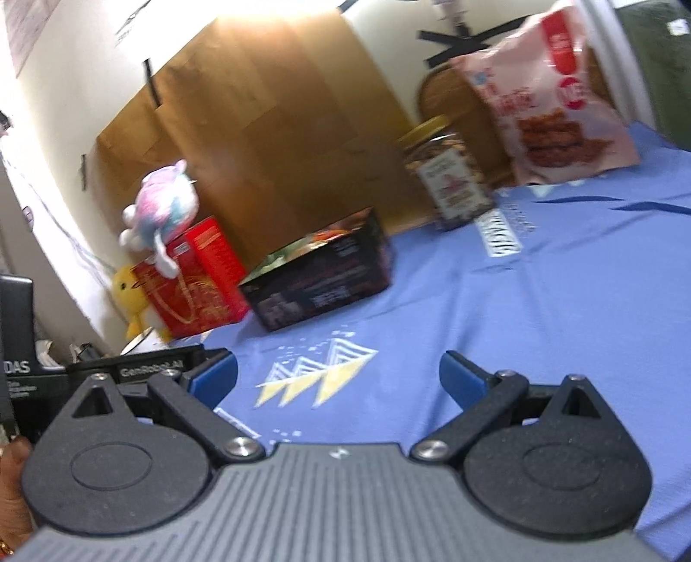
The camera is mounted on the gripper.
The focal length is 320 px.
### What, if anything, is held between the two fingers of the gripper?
Nothing

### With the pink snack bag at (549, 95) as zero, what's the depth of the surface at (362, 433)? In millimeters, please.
-77

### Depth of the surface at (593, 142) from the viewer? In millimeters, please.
293

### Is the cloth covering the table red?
No, the cloth covering the table is blue.

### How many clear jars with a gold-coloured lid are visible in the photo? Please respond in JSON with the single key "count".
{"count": 1}

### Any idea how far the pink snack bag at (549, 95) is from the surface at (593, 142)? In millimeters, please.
84

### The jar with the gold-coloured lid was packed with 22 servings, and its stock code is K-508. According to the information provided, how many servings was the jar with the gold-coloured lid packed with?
22 servings

